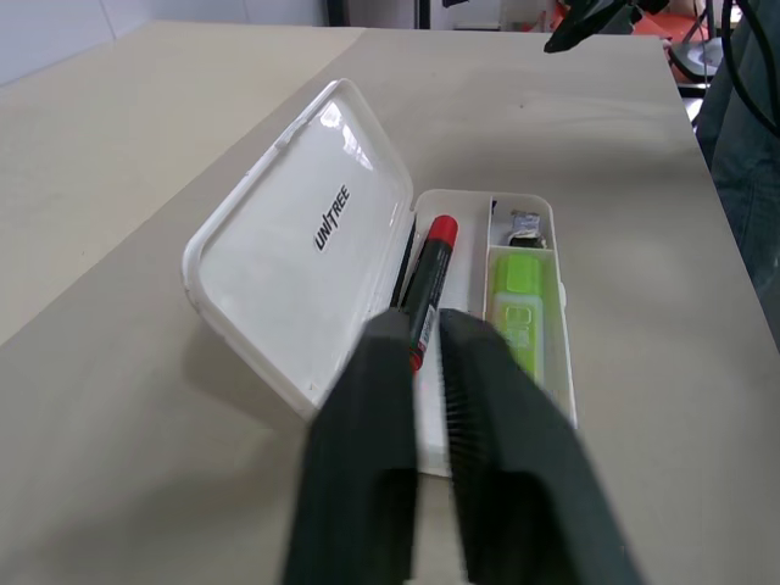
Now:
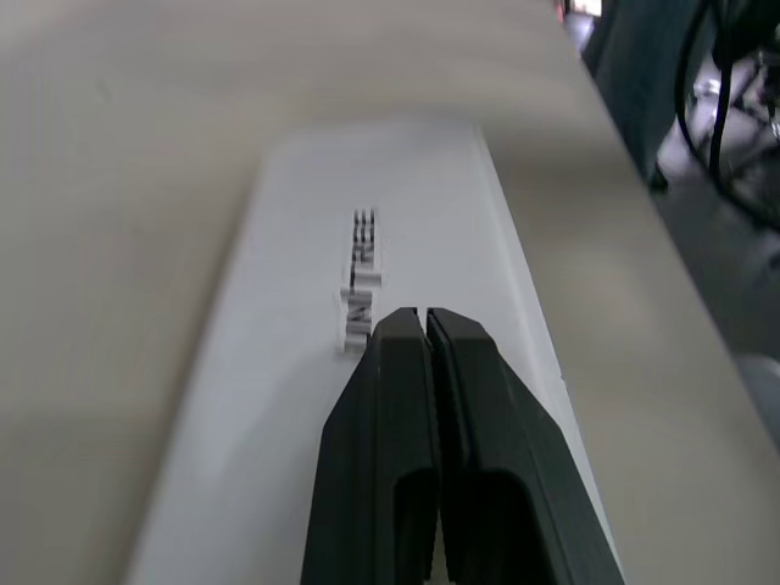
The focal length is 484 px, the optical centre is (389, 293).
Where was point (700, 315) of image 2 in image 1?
[746, 298]
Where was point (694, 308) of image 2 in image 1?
[742, 294]
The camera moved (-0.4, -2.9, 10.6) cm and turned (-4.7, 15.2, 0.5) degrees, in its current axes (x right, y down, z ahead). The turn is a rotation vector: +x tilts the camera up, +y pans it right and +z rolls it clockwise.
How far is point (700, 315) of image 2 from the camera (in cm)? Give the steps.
In image 1: (746, 298)
Lens distortion: small
Without the rotation = (746, 298) rotated by (4.7, -15.2, -0.5) degrees = (577, 258)
Shift in x = 577 − 700 = -123 px
Pixels from centre = 577 − 389 = 188 px
Depth = (focal length × move right − pixels from centre × move ahead) / shift = (484 × (-0.4) − 188 × 10.6) / (-123) = (-193.6 − 1992.8) / (-123) = -2186.4 / (-123) = 17.8 cm
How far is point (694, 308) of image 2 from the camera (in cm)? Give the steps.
In image 1: (742, 294)
Lens distortion: small
Without the rotation = (742, 294) rotated by (4.7, -15.2, -0.5) degrees = (574, 254)
Shift in x = 574 − 694 = -120 px
Pixels from centre = 574 − 389 = 185 px
Depth = (focal length × move right − pixels from centre × move ahead) / shift = (484 × (-0.4) − 185 × 10.6) / (-120) = (-193.6 − 1961) / (-120) = -2154.6 / (-120) = 18.0 cm
